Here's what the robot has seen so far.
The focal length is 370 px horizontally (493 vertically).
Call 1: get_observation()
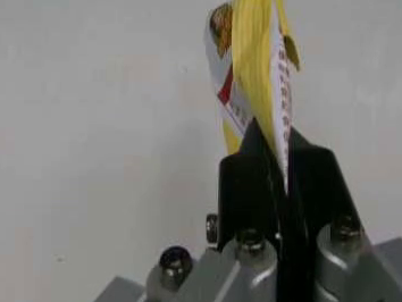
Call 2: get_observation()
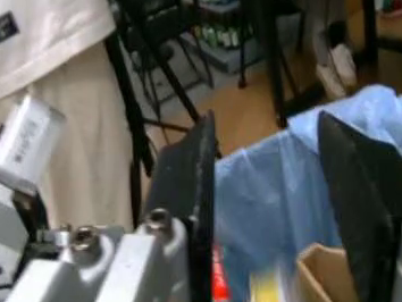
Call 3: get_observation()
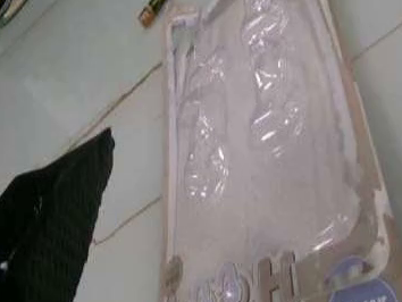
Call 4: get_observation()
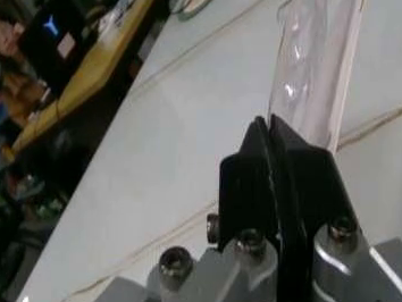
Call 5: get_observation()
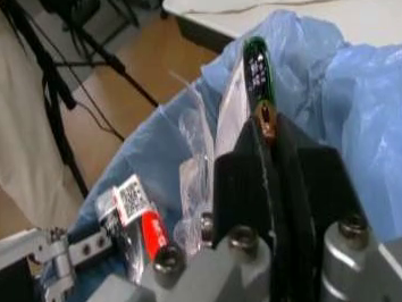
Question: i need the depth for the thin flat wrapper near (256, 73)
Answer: 148 millimeters

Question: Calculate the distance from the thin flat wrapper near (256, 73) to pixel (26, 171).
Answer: 1086 millimeters

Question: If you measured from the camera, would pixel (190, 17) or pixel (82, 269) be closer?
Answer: pixel (82, 269)

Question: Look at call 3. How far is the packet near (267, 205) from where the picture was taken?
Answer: 154 millimeters

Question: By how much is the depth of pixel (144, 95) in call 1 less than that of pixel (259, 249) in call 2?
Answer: 57 millimeters

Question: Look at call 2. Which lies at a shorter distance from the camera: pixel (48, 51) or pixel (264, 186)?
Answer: pixel (264, 186)

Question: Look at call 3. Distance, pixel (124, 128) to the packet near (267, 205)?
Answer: 150 millimeters

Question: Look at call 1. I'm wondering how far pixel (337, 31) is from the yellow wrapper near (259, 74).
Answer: 138 millimeters

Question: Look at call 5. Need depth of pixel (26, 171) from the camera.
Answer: 1096 millimeters

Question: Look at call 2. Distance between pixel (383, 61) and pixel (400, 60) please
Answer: 97 millimeters

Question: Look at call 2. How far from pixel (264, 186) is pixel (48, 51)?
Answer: 542 millimeters

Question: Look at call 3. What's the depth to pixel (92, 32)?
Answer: 410 millimeters

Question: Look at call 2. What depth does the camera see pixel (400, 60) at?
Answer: 2083 millimeters

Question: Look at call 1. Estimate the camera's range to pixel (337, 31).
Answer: 231 millimeters

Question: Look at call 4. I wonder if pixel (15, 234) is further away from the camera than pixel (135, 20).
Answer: yes

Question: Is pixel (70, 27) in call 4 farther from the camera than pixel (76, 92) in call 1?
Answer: yes

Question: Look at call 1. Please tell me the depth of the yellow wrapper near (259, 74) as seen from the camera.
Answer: 118 millimeters

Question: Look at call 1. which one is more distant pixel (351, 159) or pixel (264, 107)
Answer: pixel (351, 159)

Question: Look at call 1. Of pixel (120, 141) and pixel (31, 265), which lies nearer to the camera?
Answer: pixel (31, 265)

